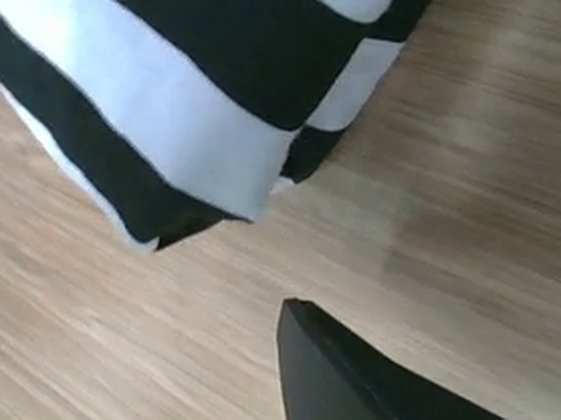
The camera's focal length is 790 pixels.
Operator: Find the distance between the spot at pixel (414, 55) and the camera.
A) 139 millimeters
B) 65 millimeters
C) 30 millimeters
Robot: A) 139 millimeters
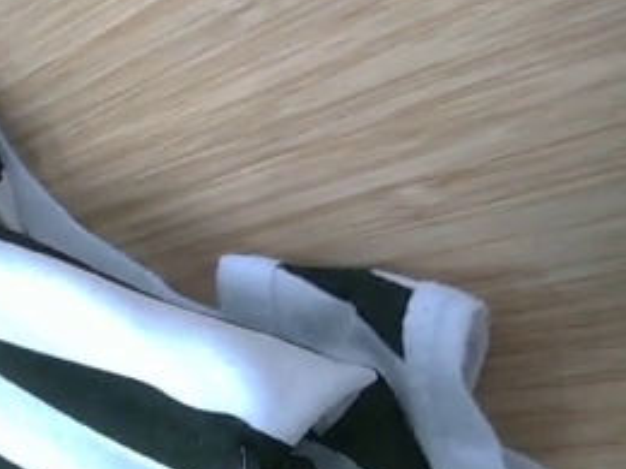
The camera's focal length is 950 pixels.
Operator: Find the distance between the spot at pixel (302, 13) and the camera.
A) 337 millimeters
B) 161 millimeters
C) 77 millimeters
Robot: B) 161 millimeters
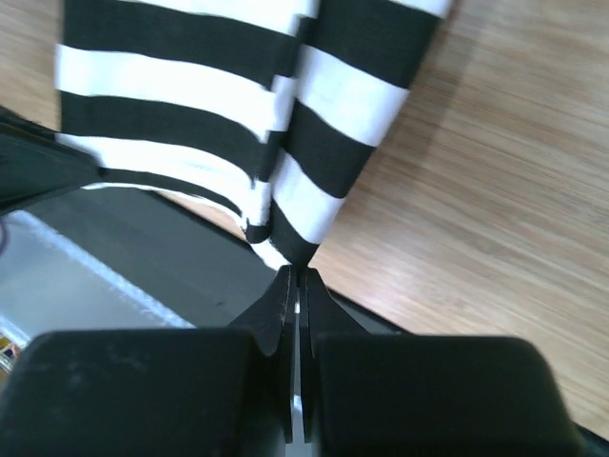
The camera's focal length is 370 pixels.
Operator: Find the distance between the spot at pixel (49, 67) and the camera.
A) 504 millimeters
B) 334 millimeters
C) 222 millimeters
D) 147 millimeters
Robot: C) 222 millimeters
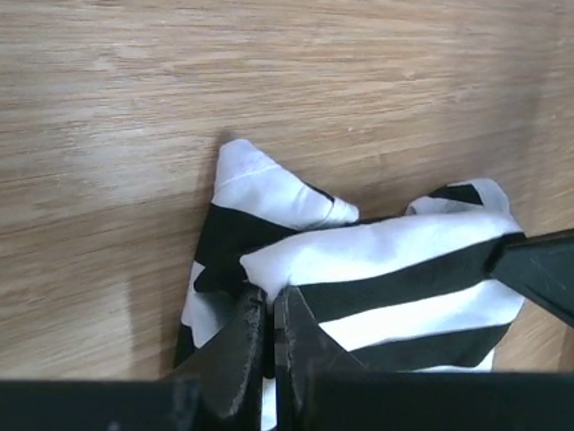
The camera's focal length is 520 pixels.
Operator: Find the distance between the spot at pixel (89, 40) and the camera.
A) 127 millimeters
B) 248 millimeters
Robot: A) 127 millimeters
